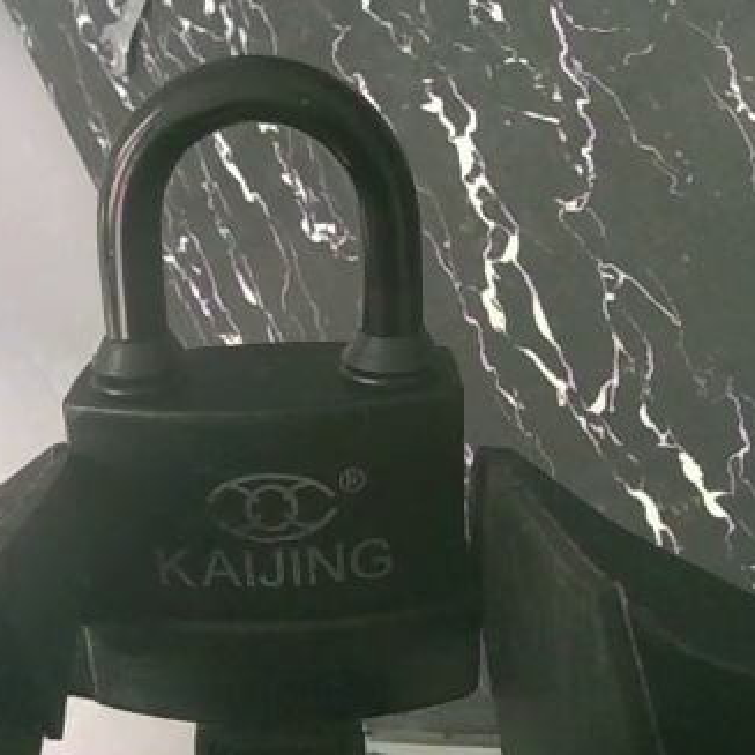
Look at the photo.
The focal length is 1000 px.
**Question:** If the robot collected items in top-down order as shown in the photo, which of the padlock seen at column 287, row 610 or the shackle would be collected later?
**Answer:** The padlock.

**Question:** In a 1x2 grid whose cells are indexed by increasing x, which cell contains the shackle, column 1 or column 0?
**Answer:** Column 0.

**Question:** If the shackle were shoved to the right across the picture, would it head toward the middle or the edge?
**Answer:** The middle.

